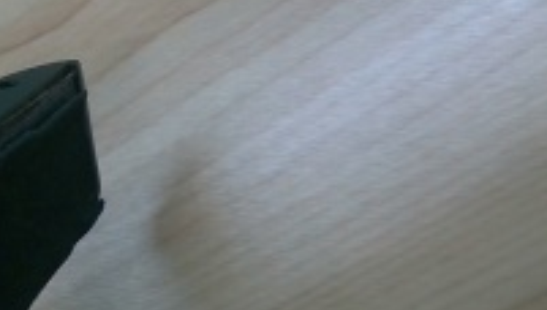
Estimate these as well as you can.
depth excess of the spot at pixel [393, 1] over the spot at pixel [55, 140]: 3cm.
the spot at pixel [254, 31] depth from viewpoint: 12cm.
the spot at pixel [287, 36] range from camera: 12cm.
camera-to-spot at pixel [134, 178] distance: 12cm.
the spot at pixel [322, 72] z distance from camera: 11cm.
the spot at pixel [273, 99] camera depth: 11cm.
